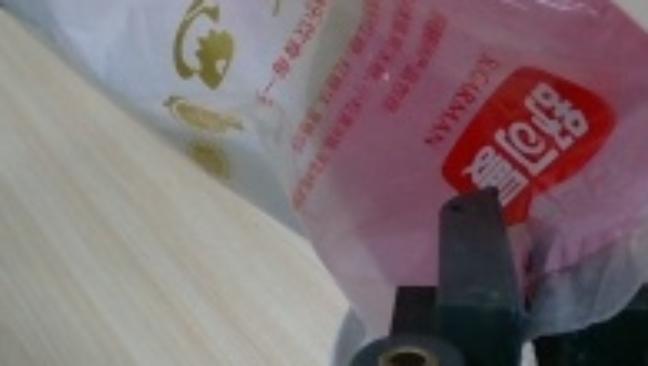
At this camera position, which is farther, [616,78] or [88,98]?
[88,98]

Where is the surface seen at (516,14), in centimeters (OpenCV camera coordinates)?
(2.6, -2.3, 9.6)

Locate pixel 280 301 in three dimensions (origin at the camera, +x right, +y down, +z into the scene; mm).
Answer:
(-18, 53, 333)

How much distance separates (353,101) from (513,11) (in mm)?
32

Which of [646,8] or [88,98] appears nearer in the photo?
[646,8]

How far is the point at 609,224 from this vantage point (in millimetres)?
87

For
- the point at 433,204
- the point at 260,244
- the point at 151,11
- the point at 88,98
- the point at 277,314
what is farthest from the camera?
the point at 88,98

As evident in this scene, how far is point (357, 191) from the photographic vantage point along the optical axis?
0.13 meters

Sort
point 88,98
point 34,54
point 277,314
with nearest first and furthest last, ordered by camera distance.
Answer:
point 277,314
point 88,98
point 34,54

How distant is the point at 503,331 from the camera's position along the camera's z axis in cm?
7.3

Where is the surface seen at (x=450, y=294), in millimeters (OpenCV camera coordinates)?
(14, 12, 77)

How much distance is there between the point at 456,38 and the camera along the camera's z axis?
10.1cm

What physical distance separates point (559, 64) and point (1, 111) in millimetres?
446

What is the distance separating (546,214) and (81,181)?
358 mm

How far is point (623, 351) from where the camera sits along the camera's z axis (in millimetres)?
74

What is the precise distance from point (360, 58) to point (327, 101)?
0.01 m

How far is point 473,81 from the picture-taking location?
10.2cm

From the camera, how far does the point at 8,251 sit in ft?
1.30

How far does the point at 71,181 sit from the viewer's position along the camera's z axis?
42.1 centimetres

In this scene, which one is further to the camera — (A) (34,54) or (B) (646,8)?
(A) (34,54)

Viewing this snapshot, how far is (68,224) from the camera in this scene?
1.309 ft
